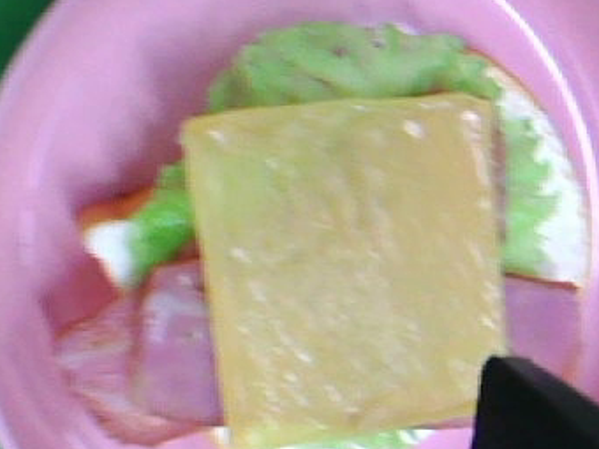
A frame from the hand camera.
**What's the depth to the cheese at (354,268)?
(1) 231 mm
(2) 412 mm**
1

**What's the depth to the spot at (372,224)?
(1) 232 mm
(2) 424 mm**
1

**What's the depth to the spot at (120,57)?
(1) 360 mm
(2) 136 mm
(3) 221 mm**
3

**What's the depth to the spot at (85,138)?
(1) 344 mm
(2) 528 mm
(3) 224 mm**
3

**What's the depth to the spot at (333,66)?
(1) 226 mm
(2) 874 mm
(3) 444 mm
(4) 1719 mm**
1

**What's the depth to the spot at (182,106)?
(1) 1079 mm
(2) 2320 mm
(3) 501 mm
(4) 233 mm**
4

